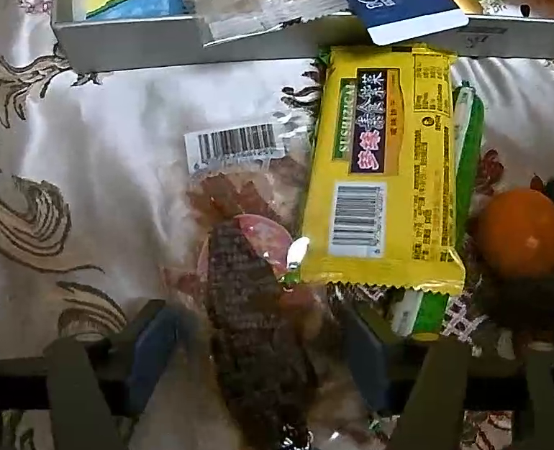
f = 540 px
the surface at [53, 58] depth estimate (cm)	22.3
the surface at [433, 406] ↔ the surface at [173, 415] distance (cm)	9.2
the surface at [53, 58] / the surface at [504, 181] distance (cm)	20.8
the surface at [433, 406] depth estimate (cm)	7.7
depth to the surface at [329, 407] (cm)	15.3
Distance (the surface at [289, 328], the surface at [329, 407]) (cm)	2.7
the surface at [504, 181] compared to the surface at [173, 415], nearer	surface at [173, 415]
